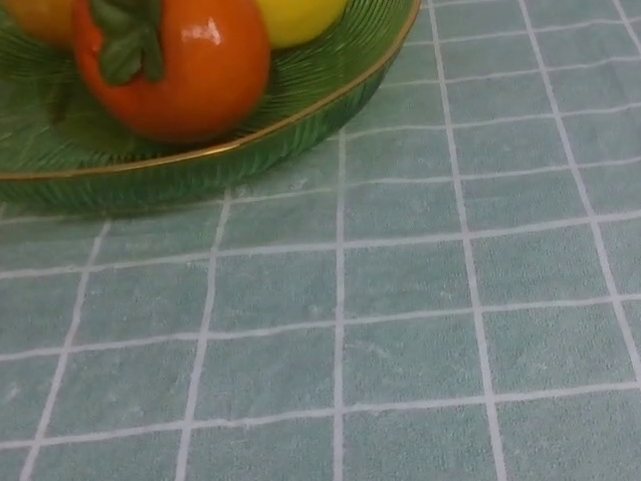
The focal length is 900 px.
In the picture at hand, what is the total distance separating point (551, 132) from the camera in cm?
38.8

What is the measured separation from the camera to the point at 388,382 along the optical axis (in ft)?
0.961

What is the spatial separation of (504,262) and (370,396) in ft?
0.258

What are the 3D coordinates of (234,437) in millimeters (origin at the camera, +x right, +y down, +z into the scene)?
(-27, 62, 286)

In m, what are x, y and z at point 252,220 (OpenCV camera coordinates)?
(-0.027, -0.008, 0.371)

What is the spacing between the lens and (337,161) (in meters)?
0.394

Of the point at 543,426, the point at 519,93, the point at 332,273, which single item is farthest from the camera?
the point at 519,93

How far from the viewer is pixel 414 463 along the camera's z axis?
0.267m

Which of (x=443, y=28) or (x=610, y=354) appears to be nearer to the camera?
(x=610, y=354)

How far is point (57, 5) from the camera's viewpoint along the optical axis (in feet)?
1.410

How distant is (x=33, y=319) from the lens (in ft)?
1.128

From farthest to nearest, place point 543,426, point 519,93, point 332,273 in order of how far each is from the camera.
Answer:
point 519,93 → point 332,273 → point 543,426

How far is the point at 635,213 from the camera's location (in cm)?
33.9

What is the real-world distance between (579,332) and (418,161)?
0.388 feet

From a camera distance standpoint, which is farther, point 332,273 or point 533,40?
point 533,40

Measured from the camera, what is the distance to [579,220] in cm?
34.2

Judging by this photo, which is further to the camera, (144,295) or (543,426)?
(144,295)

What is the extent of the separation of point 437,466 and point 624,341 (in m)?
0.079

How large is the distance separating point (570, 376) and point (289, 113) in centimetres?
20.0

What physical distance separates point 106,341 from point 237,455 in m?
0.076

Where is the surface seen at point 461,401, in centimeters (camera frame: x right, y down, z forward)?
(4.5, 5.1, 28.3)

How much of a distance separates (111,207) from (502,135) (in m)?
0.167

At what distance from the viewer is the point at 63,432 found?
11.77 inches
